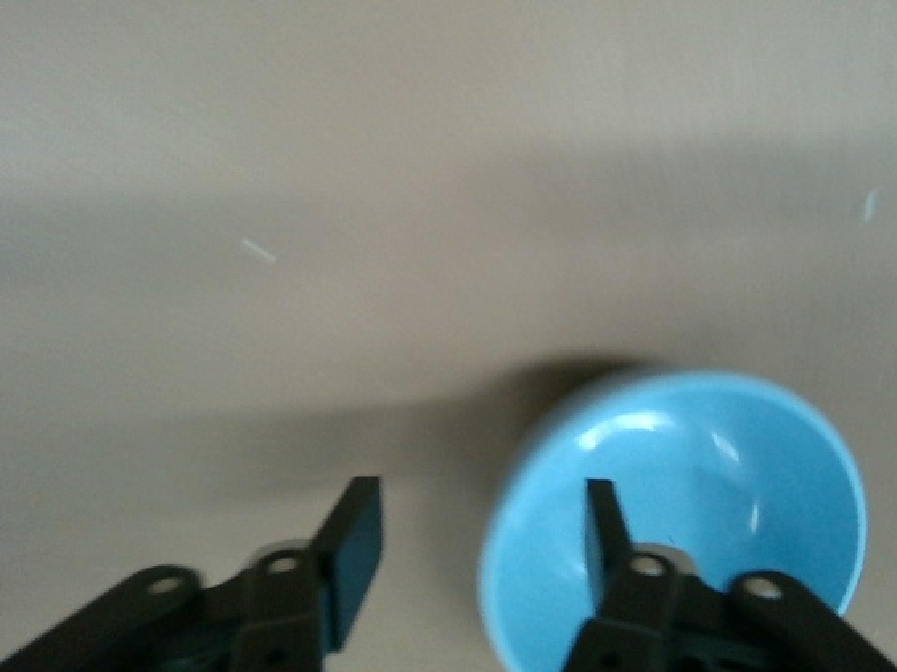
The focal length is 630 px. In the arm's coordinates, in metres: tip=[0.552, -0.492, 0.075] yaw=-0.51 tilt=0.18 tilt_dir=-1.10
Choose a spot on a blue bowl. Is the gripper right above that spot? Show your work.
Blue bowl: at (730, 473)
Going straight down, the gripper lands at: (463, 431)
Offset right in the image: about 0.102 m
Offset up in the image: about -0.023 m
Image right, in the arm's axes = (cos(yaw), sin(yaw)) = (cos(-0.51), sin(-0.51)) = (0.873, -0.488)
Image up, in the arm's axes = (-sin(yaw), cos(yaw)) = (0.488, 0.873)
Move = offset right * image right + offset up * image up = 0.102 * (0.873, -0.488) + (-0.023) * (0.488, 0.873) = (0.078, -0.070) m
New position = tip + move = (0.552, -0.492) + (0.078, -0.070) = (0.630, -0.562) m
Distance to move = sqrt(0.078^2 + (-0.070)^2) = 0.105 m
Lined up (within 0.02 m)? 0.105 >= 0.02, so no
